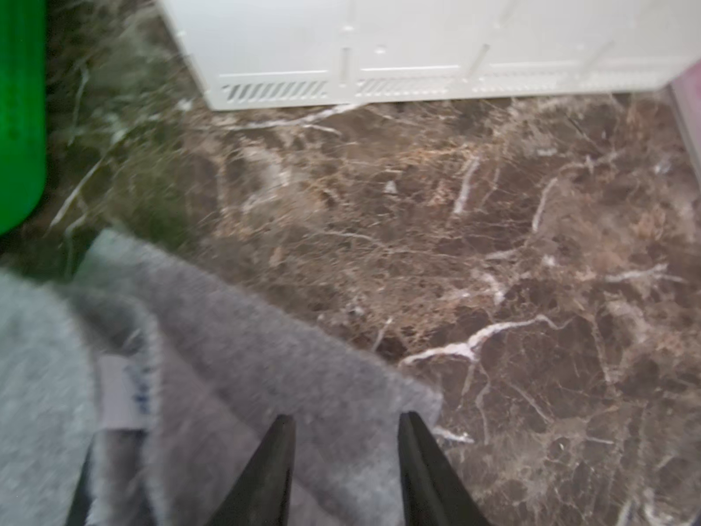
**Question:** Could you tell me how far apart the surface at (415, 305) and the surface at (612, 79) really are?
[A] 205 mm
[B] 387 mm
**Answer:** [A]

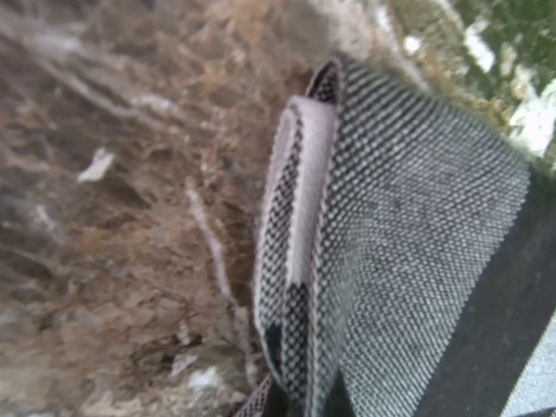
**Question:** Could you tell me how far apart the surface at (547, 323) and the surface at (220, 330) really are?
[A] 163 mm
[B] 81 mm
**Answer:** [A]

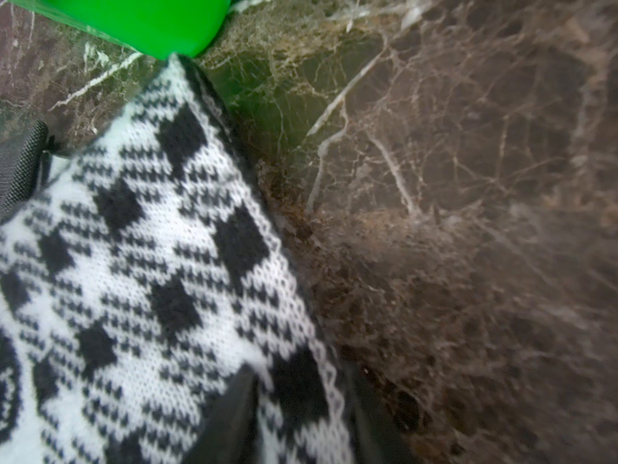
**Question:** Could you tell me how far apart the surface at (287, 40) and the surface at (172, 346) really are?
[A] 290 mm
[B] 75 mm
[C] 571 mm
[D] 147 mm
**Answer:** [D]

